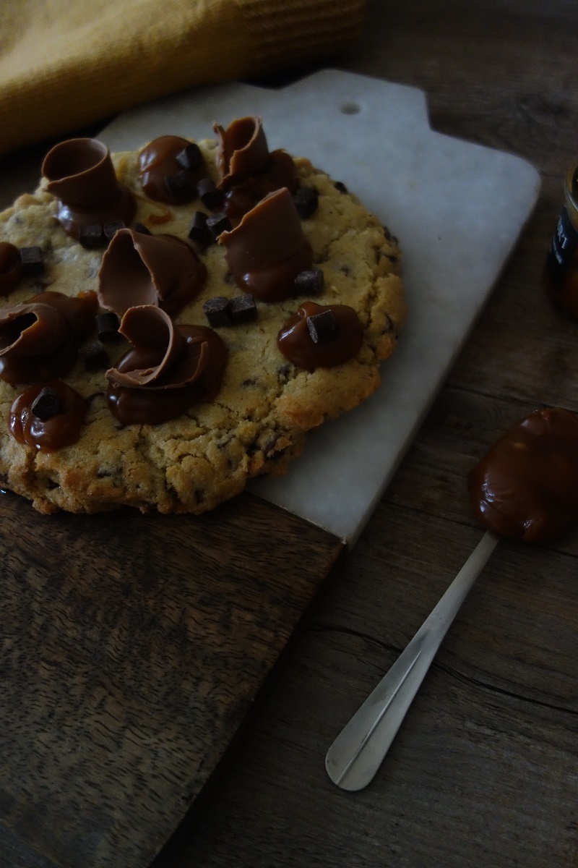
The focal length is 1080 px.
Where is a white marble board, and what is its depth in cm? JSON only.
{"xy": [428, 226], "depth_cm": 46.1}
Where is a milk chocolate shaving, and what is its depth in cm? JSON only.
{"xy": [164, 368], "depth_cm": 37.6}
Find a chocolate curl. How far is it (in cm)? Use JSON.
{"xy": [144, 270], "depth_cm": 41.2}
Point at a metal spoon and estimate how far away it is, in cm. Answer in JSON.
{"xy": [400, 684], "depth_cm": 36.3}
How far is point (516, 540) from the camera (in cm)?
38.8
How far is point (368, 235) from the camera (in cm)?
43.2
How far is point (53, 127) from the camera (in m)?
0.516
